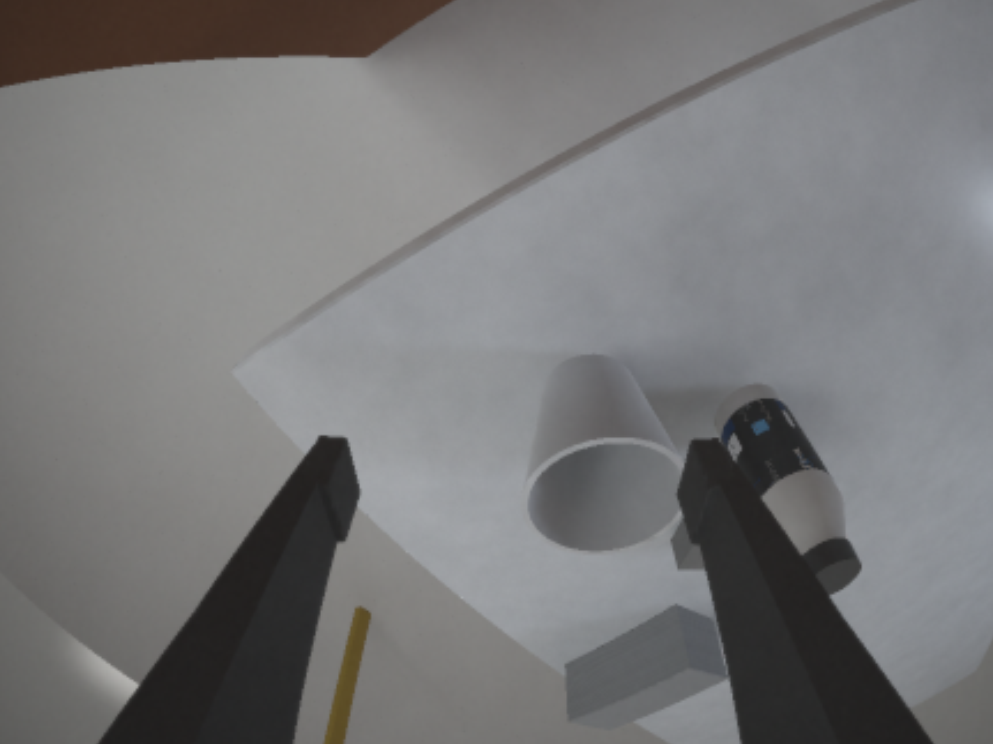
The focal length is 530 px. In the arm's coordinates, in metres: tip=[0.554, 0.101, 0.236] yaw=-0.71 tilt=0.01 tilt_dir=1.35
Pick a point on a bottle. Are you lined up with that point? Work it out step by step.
Bottle: pixel (789, 480)
Going straight down, the gripper lands at: (521, 249)
Offset right in the picture ≈ 0.128 m
Offset up in the picture ≈ -0.083 m
Picture right, in the arm's axes = (cos(yaw), sin(yaw)) = (cos(-0.71), sin(-0.71)) = (0.758, -0.652)
Picture up, in the arm's axes = (-sin(yaw), cos(yaw)) = (0.652, 0.758)
Move = offset right × picture right + offset up × picture up = 0.128 × (0.758, -0.652) + (-0.083) × (0.652, 0.758) = (0.043, -0.146) m
New position = tip + move = (0.554, 0.101) + (0.043, -0.146) = (0.597, -0.045) m
Length of the move = √(0.043² + (-0.146)²) = 0.152 m
Lined up (within 0.02 m)? 0.152 ≥ 0.02, so no
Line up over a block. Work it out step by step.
Block: pixel (643, 669)
Going straight down, the gripper lands at: (521, 249)
Offset right in the picture ≈ 0.106 m
Offset up in the picture ≈ -0.346 m
Picture right, in the arm's axes = (cos(yaw), sin(yaw)) = (cos(-0.71), sin(-0.71)) = (0.758, -0.652)
Picture up, in the arm's axes = (-sin(yaw), cos(yaw)) = (0.652, 0.758)
Move = offset right × picture right + offset up × picture up = 0.106 × (0.758, -0.652) + (-0.346) × (0.652, 0.758) = (-0.145, -0.331) m
New position = tip + move = (0.554, 0.101) + (-0.145, -0.331) = (0.409, -0.230) m
Length of the move = √((-0.145)² + (-0.331)²) = 0.361 m
Already lined up (within 0.02 m)? 0.361 ≥ 0.02, so no
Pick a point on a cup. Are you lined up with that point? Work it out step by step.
Cup: pixel (600, 477)
Going straight down, the gripper lands at: (521, 249)
Offset right in the picture ≈ 0.043 m
Offset up in the picture ≈ -0.113 m
Picture right, in the arm's axes = (cos(yaw), sin(yaw)) = (cos(-0.71), sin(-0.71)) = (0.758, -0.652)
Picture up, in the arm's axes = (-sin(yaw), cos(yaw)) = (0.652, 0.758)
Move = offset right × picture right + offset up × picture up = 0.043 × (0.758, -0.652) + (-0.113) × (0.652, 0.758) = (-0.041, -0.114) m
New position = tip + move = (0.554, 0.101) + (-0.041, -0.114) = (0.513, -0.013) m
Length of the move = √((-0.041)² + (-0.114)²) = 0.121 m
Lined up (within 0.02 m)? 0.121 ≥ 0.02, so no
